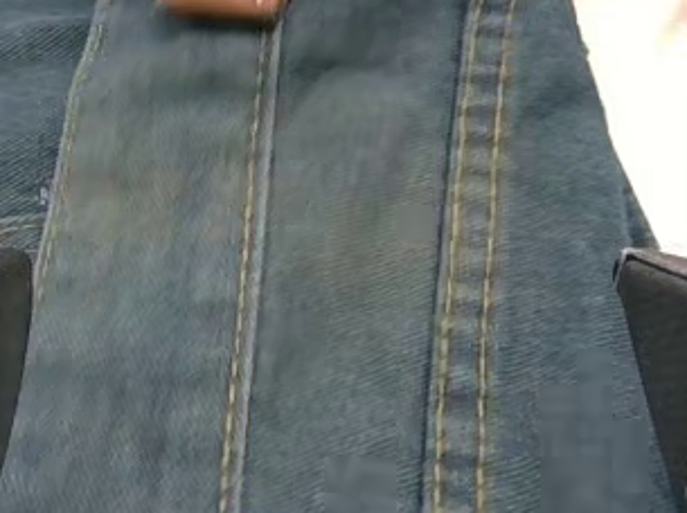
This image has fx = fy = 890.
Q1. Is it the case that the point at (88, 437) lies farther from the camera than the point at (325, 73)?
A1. Nope

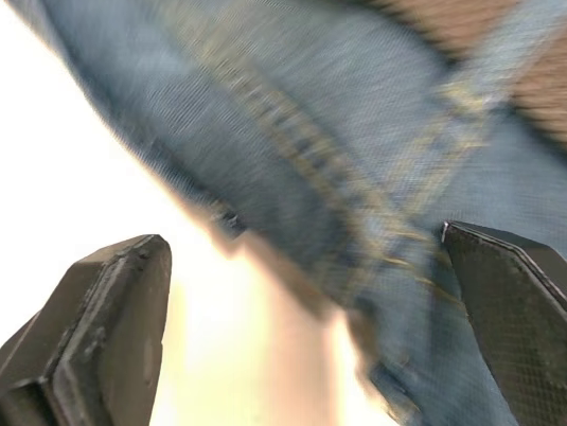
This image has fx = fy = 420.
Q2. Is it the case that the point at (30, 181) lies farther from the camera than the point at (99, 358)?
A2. Yep

